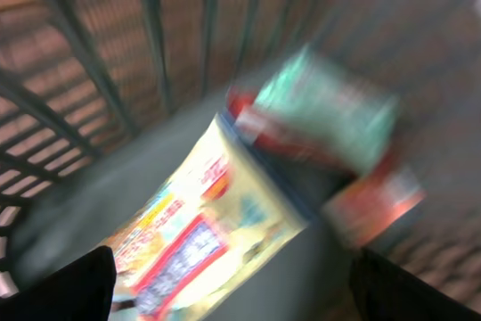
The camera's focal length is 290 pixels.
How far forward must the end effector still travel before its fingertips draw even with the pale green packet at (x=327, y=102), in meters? 0.209 meters.
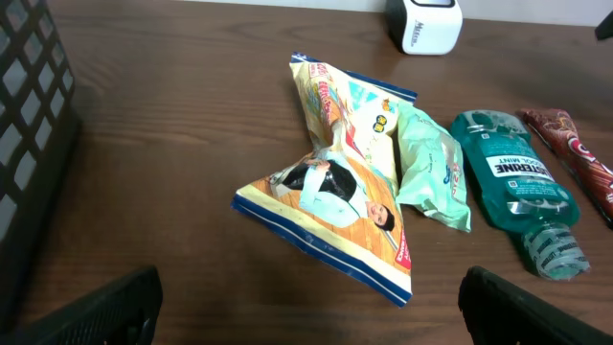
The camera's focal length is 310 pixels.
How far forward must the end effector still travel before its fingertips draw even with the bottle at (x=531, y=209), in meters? 0.138 meters.
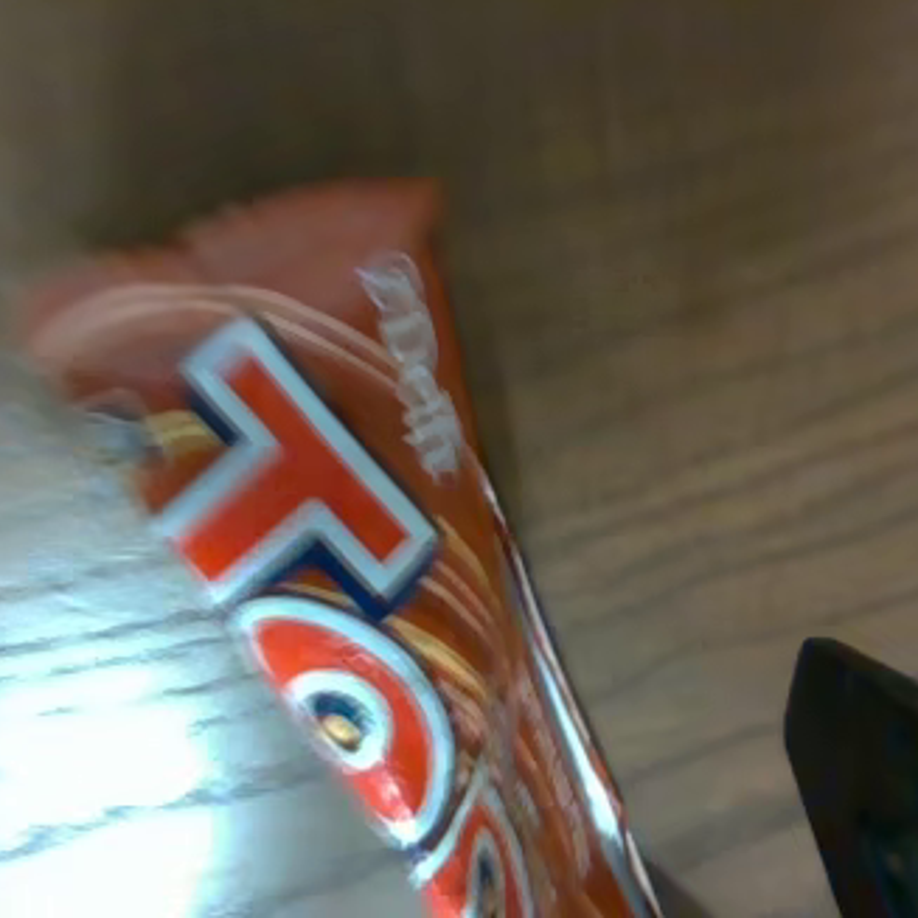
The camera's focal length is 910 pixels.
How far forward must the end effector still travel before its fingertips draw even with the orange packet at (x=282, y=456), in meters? 0.020 meters.
